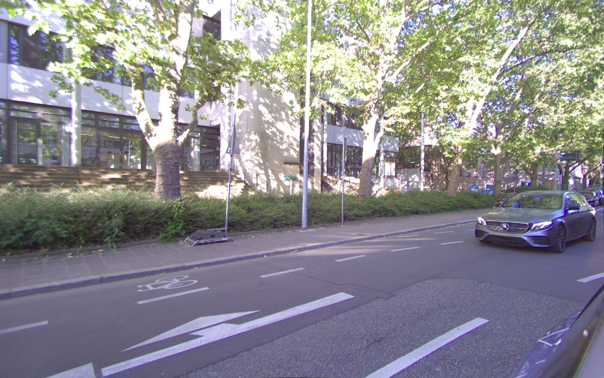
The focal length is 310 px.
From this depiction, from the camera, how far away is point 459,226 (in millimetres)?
12792

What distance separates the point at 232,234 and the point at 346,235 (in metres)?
3.52

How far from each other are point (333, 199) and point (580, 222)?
24.7ft

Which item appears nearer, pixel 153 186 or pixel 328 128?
pixel 153 186

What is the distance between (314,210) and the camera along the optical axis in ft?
38.3

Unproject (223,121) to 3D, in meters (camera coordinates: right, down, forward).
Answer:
(-4.85, -4.04, 20.47)

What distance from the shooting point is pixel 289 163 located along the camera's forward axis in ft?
67.4

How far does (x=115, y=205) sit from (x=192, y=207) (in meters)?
1.84

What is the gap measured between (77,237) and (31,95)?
45.6 feet

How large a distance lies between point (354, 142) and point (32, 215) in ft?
93.3

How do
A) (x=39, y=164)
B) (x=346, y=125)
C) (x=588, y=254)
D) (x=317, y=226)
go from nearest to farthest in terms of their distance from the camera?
(x=588, y=254) → (x=317, y=226) → (x=39, y=164) → (x=346, y=125)

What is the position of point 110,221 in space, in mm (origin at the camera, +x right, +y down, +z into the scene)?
(-4261, 789, 7101)

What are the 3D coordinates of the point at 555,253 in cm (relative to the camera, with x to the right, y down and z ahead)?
(602, 152, 730)

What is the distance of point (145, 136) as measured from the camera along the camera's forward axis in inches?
338

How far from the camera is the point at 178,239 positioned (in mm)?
7958

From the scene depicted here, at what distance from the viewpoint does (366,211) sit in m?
13.1

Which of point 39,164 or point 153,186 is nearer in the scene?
point 153,186

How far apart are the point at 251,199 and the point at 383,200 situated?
6159 mm

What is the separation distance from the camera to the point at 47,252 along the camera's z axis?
6.32m

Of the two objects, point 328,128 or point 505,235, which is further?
point 328,128

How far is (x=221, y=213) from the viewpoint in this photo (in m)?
9.11

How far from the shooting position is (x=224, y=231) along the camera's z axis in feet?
29.2

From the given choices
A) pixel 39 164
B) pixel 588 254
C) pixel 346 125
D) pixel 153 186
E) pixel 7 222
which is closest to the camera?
pixel 7 222
